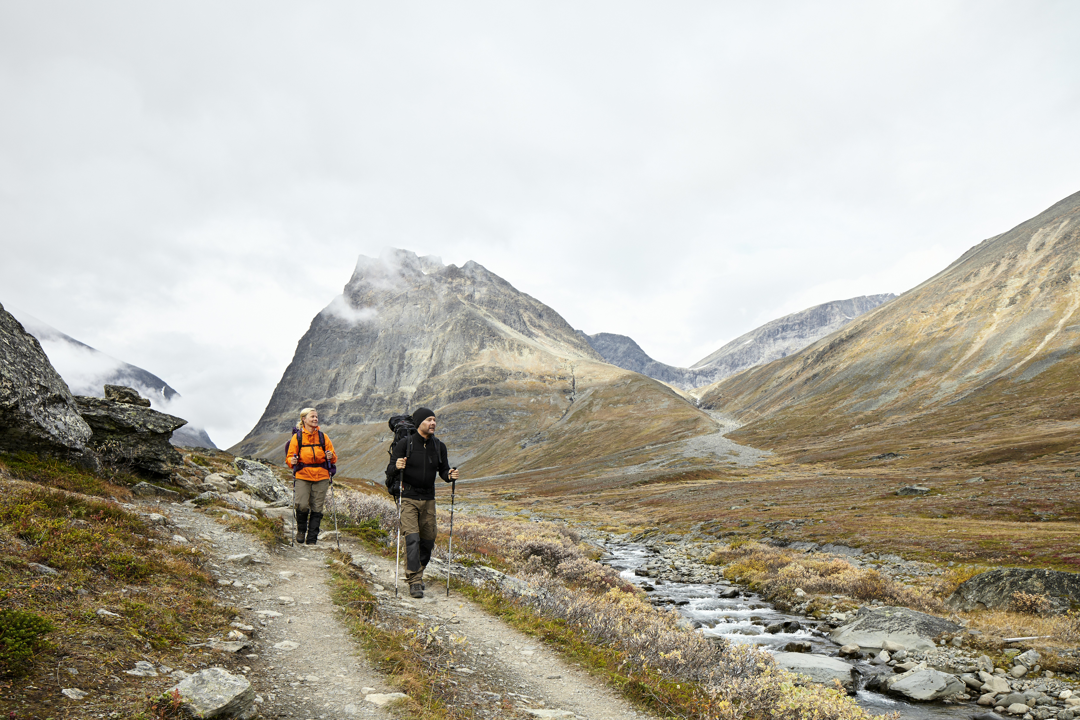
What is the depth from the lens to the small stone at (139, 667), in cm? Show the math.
Opposite edges: (125, 670), (156, 670)
Actual span across the view ~ 33.8 cm
Apparent span = 156 - 125 = 31 px
Focal length ~ 500 px
Depth = focal length * actual span / apparent span = 500 * 33.8 / 31 = 545.2 cm
